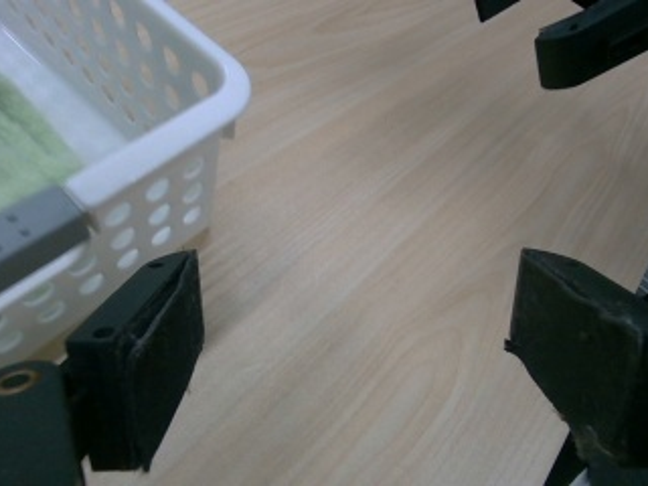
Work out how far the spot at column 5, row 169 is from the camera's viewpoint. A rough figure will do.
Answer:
14 cm
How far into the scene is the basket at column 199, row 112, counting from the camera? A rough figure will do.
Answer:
12 cm
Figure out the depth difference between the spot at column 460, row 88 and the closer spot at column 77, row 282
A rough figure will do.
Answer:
16 cm
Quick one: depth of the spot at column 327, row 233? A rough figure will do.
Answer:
22 cm
